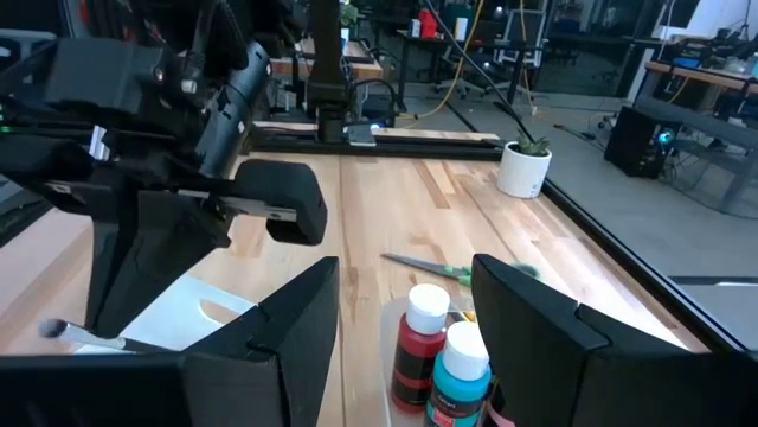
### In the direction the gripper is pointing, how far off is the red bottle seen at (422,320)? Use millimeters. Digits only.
107

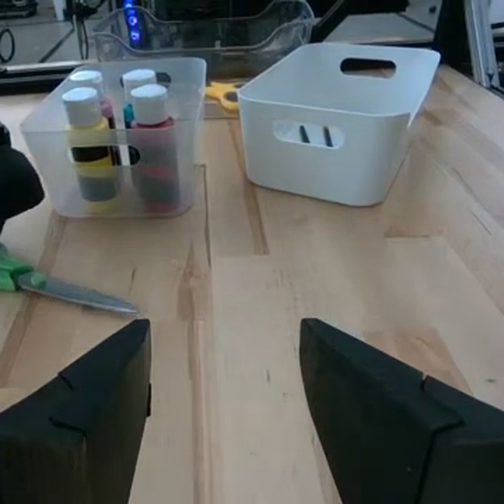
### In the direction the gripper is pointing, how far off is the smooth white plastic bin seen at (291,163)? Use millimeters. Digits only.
285

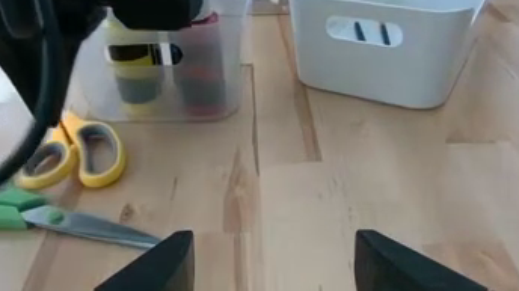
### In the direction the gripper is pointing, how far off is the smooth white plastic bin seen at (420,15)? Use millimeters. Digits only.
242

